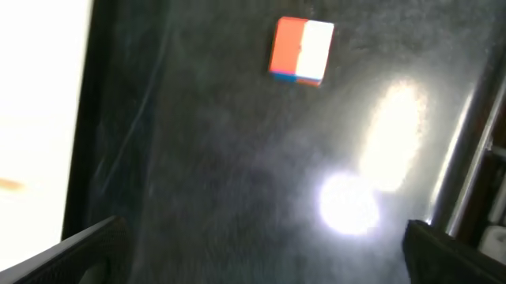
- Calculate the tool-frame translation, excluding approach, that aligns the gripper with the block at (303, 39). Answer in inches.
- To line the gripper up with the block at (303, 39) in its own frame, it should move 1.9in to the right and 1.7in up.
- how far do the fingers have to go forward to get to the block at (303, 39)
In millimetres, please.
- About 207mm, forward only.
